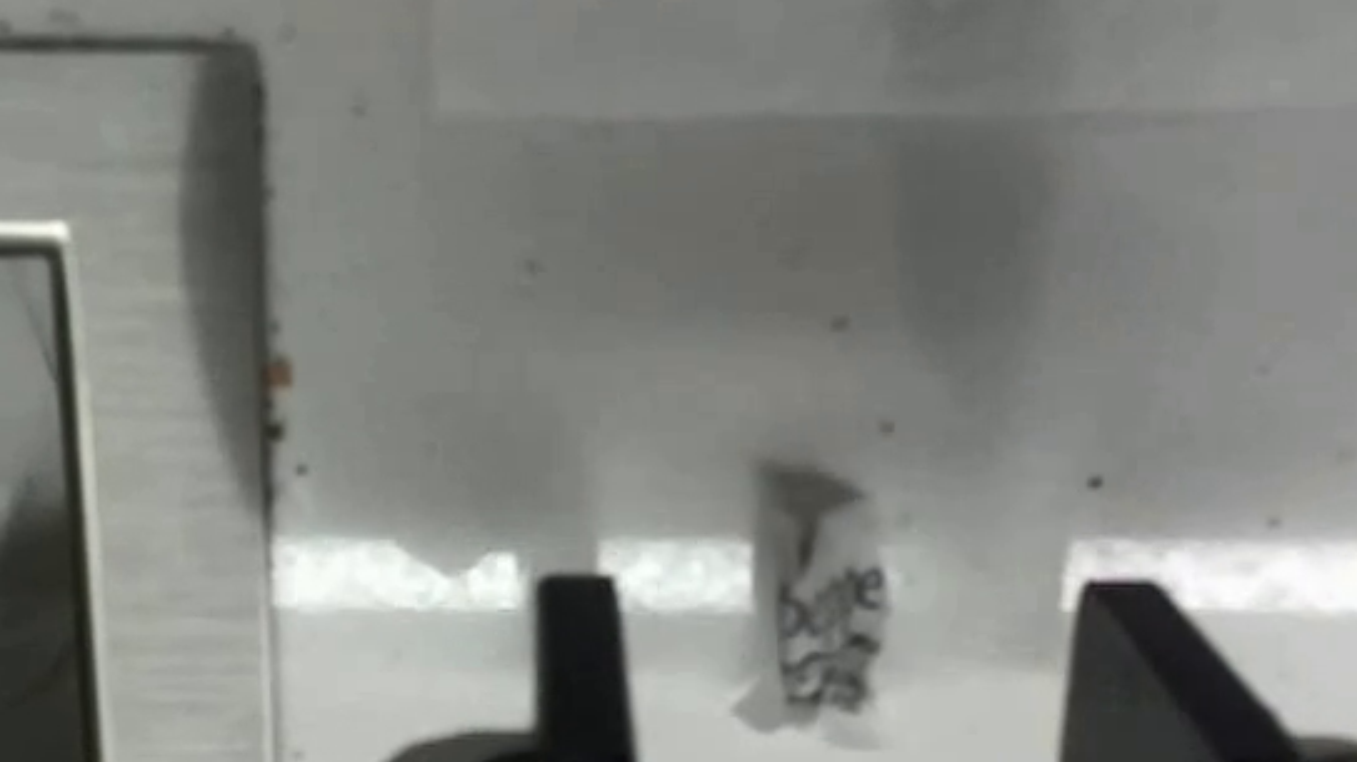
Question: What does the small white packet near (x=830, y=618) measure across?
Answer: 0.5 in

Question: How far is the small white packet near (x=830, y=618) from me, looking through this camera?
Answer: 7.1 in

